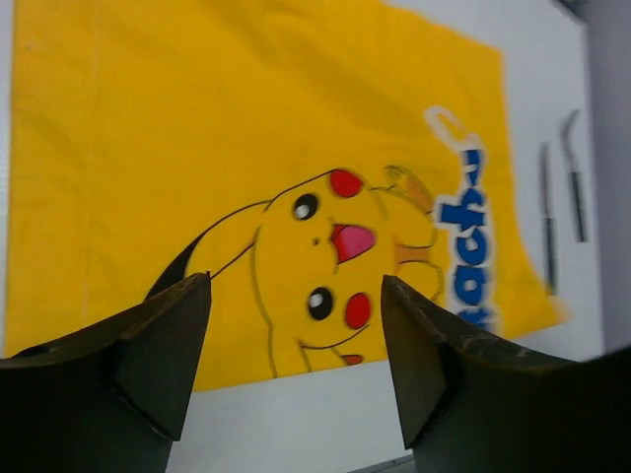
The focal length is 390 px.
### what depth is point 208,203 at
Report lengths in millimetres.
301

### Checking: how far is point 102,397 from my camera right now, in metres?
0.074

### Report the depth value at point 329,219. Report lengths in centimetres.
36.1

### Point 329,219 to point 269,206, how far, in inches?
2.5

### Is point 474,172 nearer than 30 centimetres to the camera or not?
no

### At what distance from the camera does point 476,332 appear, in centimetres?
8.8

